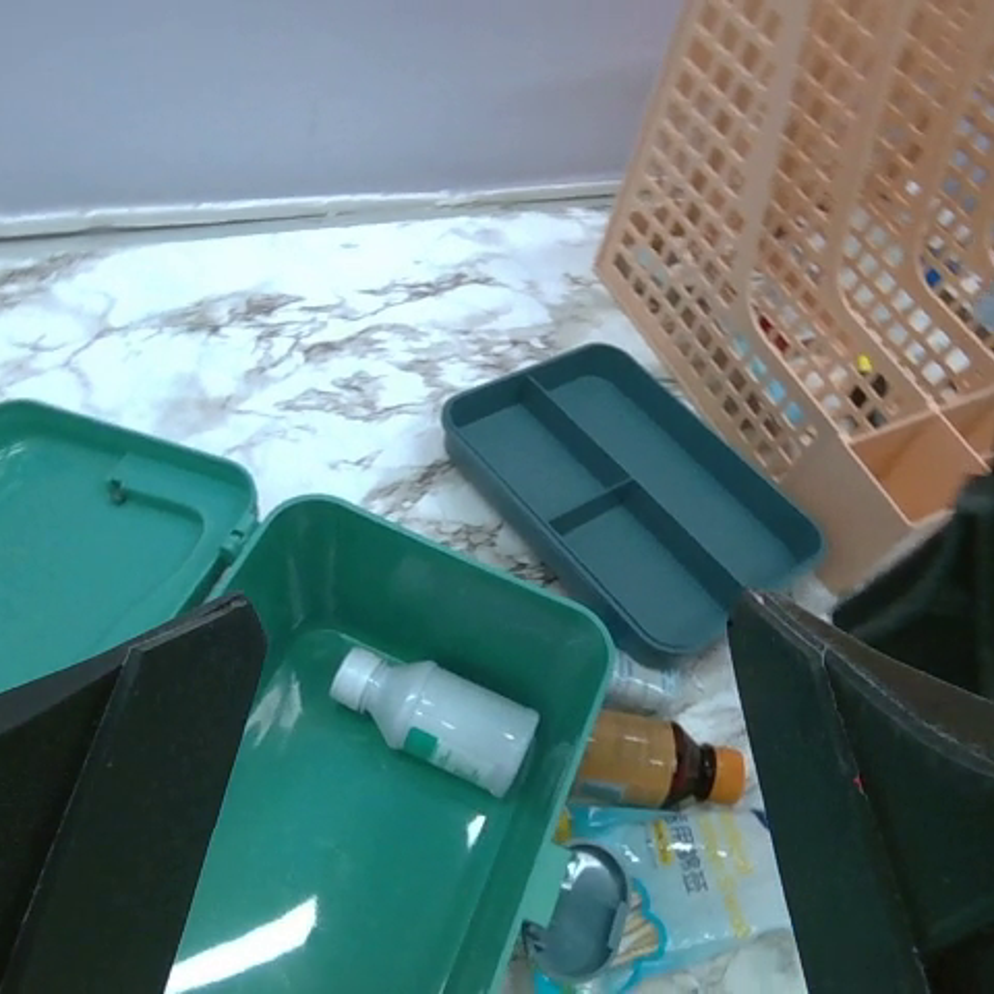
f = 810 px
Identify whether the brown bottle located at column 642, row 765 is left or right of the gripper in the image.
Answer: Right
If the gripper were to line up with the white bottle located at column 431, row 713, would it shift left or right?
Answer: Left
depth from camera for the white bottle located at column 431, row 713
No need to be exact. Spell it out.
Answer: Thirty-eight centimetres
